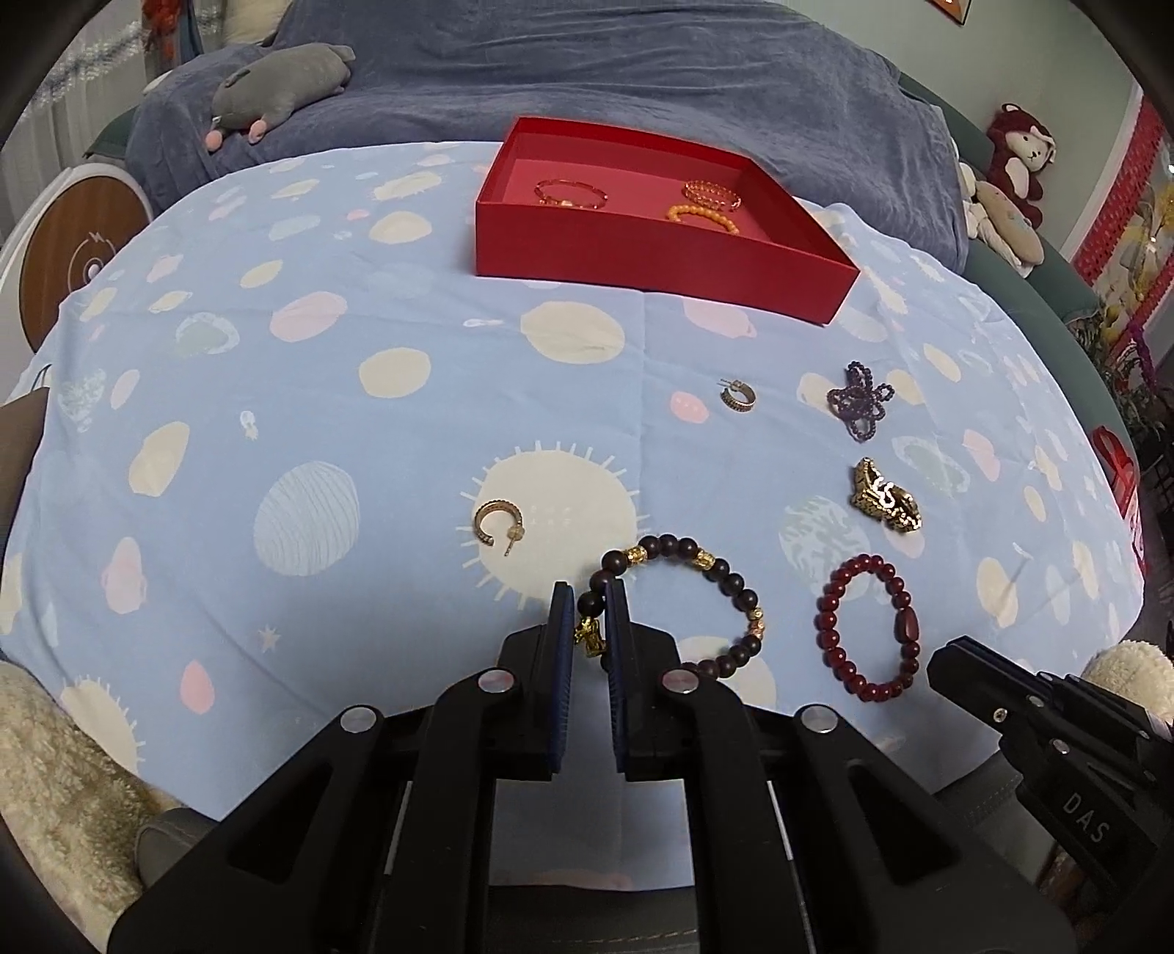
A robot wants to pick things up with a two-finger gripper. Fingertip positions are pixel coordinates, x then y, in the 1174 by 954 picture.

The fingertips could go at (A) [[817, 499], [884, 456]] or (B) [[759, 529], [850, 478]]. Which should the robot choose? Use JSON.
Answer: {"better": "A", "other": "misses"}

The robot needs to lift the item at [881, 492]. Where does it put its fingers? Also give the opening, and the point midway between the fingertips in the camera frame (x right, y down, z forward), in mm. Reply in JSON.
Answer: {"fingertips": [[880, 554], [902, 478]], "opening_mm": 58, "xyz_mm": [152, 18, 188]}

